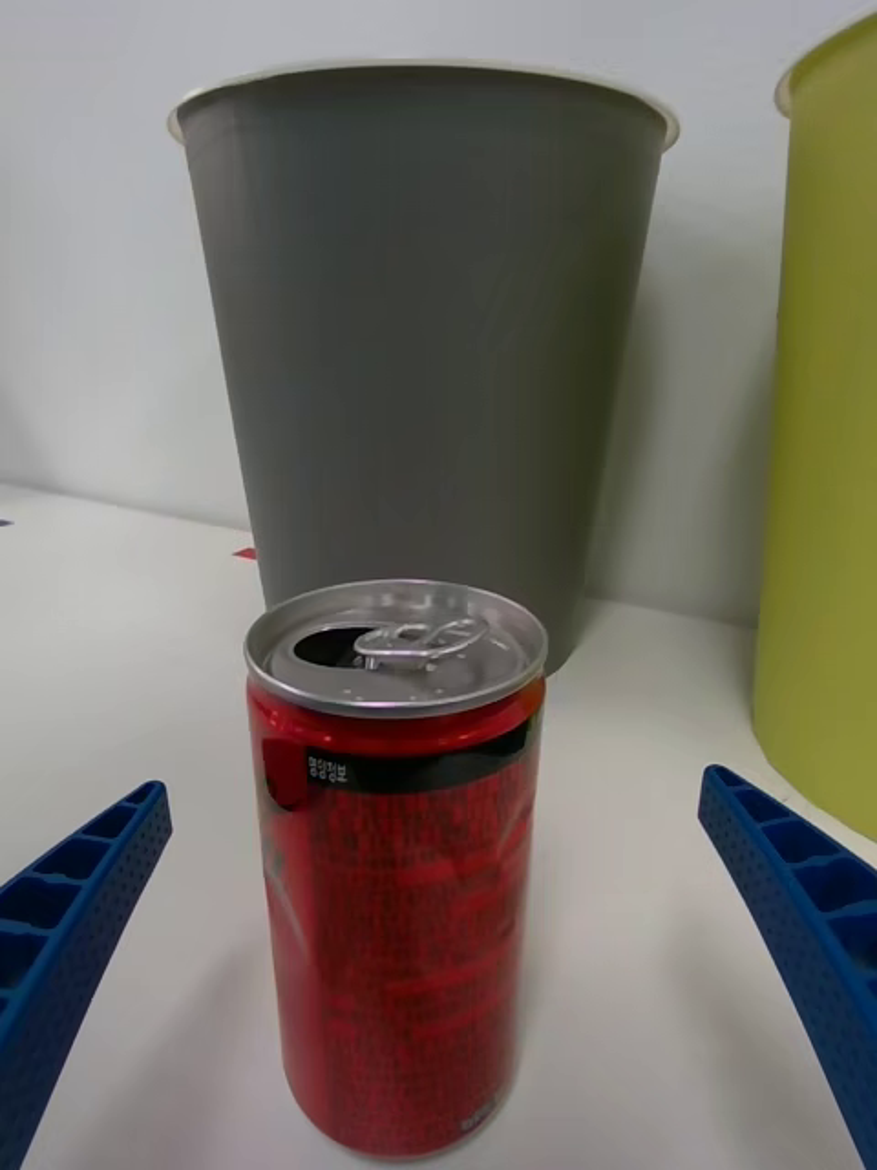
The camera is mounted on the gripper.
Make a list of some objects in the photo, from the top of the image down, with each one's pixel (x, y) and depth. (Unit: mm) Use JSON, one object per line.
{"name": "gray paper cup", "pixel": [422, 278], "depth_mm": 238}
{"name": "yellow-green paper cup", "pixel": [815, 690], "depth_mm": 241}
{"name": "red soda can", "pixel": [395, 723], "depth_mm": 104}

